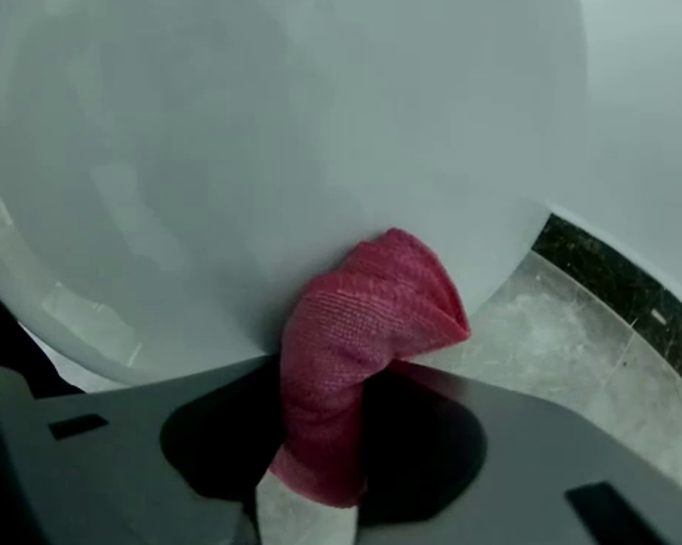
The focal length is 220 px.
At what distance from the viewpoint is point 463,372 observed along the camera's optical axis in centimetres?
27.3

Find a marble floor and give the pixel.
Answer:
[593, 350]

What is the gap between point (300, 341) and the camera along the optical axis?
0.255ft

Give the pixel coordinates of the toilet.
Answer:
(223,98)

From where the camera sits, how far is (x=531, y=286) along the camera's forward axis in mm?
338

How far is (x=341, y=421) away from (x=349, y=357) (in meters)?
0.03

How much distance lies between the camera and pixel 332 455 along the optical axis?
7.6cm

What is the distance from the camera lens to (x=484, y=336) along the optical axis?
11.86 inches

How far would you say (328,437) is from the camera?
0.08 meters

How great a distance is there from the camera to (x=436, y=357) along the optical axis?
0.30 m

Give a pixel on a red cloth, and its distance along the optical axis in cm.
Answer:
[350, 350], 7.5 cm

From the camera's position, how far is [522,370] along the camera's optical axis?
0.815 ft

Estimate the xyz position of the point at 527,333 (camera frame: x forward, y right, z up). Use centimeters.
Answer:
(28.3, 27.7, -9.7)

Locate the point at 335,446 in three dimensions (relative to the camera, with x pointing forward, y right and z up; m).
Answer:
(0.076, -0.001, -0.067)
